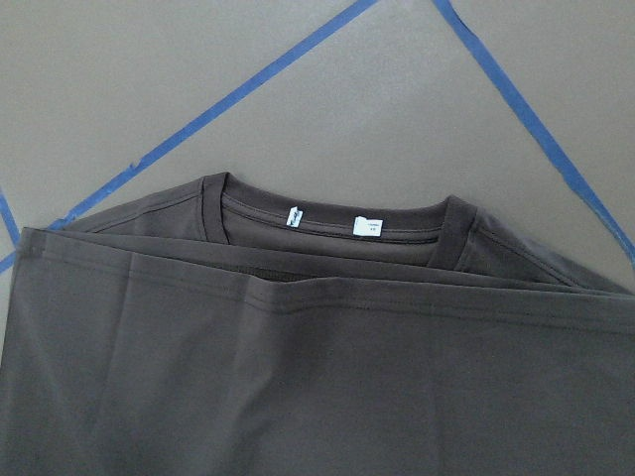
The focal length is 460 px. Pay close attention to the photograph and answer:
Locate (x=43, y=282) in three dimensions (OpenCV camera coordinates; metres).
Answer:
(-0.229, 0.038, 0.380)

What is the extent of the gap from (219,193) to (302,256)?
8.2 centimetres

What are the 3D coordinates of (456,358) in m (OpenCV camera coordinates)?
(0.089, 0.079, 0.296)

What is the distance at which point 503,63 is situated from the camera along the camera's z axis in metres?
0.308

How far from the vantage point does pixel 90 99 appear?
39.1cm

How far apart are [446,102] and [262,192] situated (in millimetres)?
146

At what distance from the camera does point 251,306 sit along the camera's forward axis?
33.3 centimetres

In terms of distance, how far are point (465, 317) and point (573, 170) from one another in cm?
11.6

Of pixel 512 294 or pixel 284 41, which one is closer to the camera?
pixel 512 294

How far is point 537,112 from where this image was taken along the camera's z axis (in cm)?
30.0

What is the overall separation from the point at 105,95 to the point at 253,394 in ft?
0.899

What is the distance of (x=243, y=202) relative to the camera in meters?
0.345

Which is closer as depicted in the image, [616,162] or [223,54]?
[616,162]

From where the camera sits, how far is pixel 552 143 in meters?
0.295

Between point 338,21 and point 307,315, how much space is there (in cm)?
21.9

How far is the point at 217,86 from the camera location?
0.361 m

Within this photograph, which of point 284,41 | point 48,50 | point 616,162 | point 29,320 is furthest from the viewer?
point 48,50

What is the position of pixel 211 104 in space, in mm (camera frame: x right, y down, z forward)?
(-84, -104, 361)

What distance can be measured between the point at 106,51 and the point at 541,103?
348 millimetres

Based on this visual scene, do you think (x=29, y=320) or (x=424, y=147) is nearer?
(x=424, y=147)

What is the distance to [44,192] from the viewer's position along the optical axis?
1.285ft

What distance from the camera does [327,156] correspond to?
0.333m

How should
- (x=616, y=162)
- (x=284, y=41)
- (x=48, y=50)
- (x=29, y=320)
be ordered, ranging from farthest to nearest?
(x=48, y=50) → (x=29, y=320) → (x=284, y=41) → (x=616, y=162)
